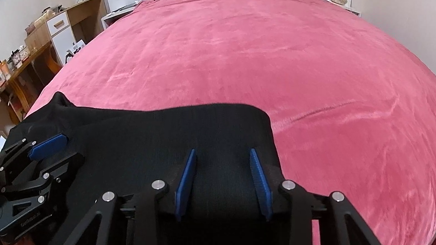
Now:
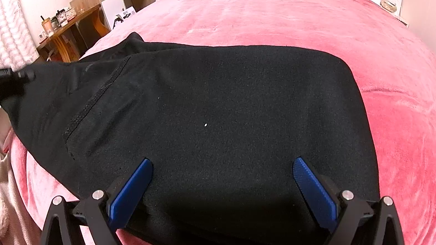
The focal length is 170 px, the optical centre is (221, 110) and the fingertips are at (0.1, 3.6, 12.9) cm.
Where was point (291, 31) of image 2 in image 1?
[208, 60]
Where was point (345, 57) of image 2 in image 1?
[270, 81]
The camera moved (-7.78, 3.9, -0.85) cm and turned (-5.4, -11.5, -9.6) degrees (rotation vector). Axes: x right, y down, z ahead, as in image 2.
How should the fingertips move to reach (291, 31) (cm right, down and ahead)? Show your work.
Match in image 1: (208, 60)
Lens distortion: too large to triangulate
Depth ≈ 26.1 cm
Right of the camera ≈ 12.3 cm
Down from the camera ≈ -14.1 cm
Offset = (right, down, depth) − fingertips = (12.3, -14.1, 26.1) − (0.1, 3.6, 12.9) = (12.2, -17.7, 13.2) cm
Is that point where the fingertips would close? no
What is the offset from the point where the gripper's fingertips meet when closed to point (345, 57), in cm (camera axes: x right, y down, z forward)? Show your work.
Match in image 1: (270, 81)
Lens distortion: too large to triangulate
Depth ≈ 20.7 cm
Right of the camera ≈ 19.5 cm
Down from the camera ≈ -8.5 cm
Offset = (right, down, depth) − fingertips = (19.5, -8.5, 20.7) − (0.1, 3.6, 12.9) = (19.4, -12.1, 7.8) cm
Is that point where the fingertips would close? no
